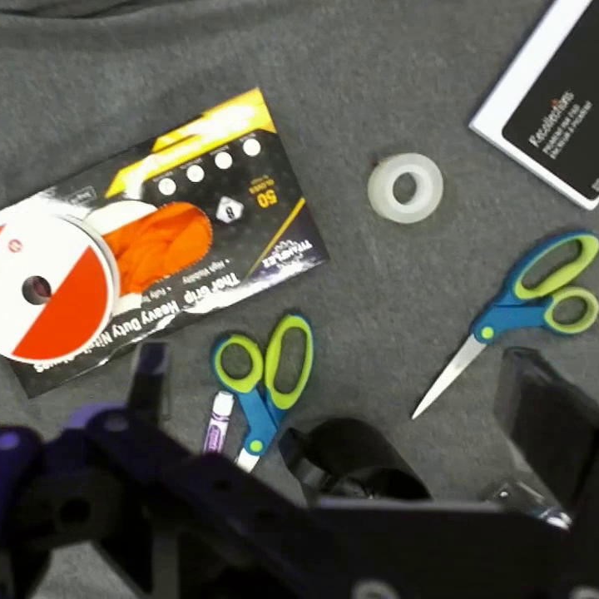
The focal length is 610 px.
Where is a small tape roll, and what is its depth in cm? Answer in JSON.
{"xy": [414, 165], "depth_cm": 47.4}
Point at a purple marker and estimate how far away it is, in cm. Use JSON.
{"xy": [225, 400], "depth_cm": 50.8}
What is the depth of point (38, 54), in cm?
45.6
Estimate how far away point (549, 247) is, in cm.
50.1
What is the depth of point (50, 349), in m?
0.410
